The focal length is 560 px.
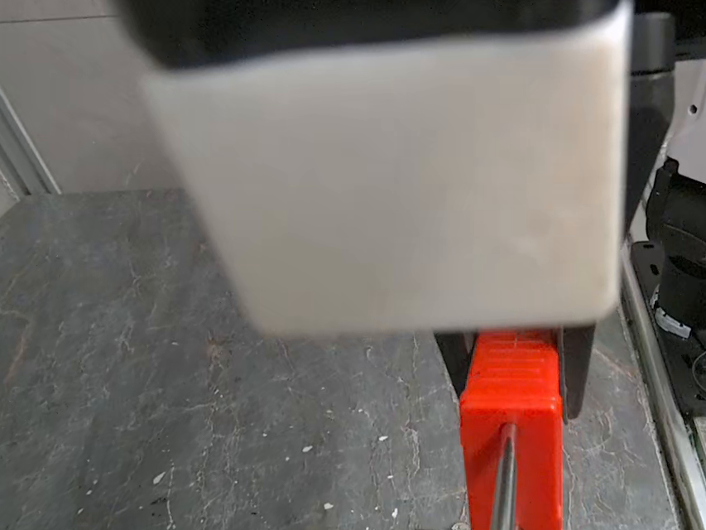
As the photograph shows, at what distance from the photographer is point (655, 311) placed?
1.411 ft

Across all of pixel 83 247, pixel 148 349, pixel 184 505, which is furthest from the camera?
pixel 83 247

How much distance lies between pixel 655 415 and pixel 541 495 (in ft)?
1.147

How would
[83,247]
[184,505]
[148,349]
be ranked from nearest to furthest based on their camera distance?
[184,505] → [148,349] → [83,247]

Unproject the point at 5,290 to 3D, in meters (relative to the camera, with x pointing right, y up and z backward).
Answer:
(-0.338, -0.026, -0.682)

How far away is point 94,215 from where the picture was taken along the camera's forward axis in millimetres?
770

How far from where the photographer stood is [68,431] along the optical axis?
1.664 feet

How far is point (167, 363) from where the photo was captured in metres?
0.543

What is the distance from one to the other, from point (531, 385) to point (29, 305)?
0.641 meters

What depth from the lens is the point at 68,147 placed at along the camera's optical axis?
0.853 meters

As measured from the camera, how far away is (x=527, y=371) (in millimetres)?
115

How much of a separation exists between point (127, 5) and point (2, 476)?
514 millimetres

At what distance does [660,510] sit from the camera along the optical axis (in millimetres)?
328

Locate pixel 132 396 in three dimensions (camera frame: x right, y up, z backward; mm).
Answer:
(-172, -103, -522)

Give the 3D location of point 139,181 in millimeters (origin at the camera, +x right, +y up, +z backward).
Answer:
(-274, 105, -867)

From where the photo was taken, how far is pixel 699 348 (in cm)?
40.0

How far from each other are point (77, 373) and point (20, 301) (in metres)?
0.144

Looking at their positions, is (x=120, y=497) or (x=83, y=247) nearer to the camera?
(x=120, y=497)

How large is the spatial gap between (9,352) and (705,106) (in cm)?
61.7

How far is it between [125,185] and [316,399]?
1.725 ft

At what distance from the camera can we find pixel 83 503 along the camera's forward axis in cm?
45.1

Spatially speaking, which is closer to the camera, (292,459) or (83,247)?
(292,459)

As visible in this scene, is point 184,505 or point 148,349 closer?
point 184,505
